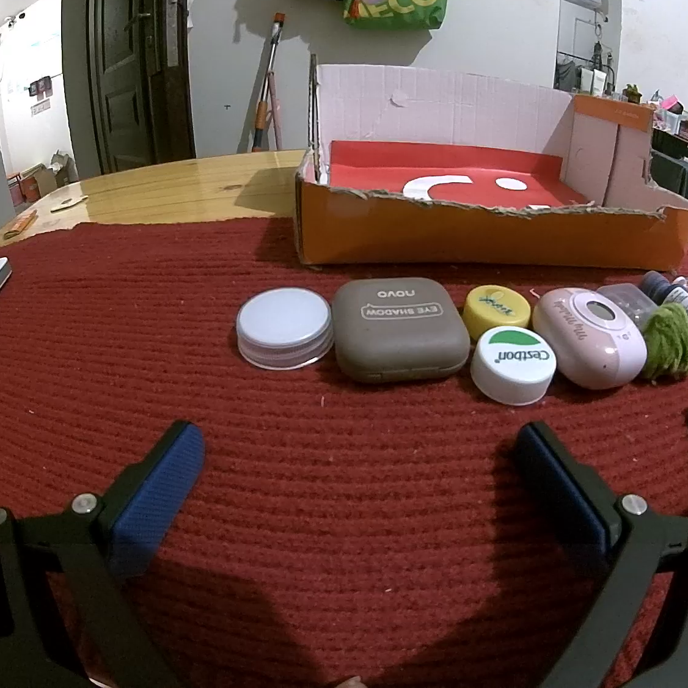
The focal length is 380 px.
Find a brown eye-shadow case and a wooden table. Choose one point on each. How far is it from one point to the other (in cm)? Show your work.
Brown eye-shadow case: at (398, 327), depth ≈ 13.0 cm
Wooden table: at (175, 187), depth ≈ 35.1 cm
Offset across the image ≈ 25.6 cm
Depth offset = 35.1 - 13.0 = 22.1 cm
Total distance = sqrt(offset across the image^2 + depth offset^2) = sqrt(25.6^2 + 22.1^2) = 33.8 cm
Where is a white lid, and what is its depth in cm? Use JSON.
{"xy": [284, 326], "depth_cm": 13.9}
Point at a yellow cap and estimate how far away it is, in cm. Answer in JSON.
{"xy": [497, 310], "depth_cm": 14.7}
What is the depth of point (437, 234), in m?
0.175
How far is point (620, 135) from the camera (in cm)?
25.2
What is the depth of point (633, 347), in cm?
11.4
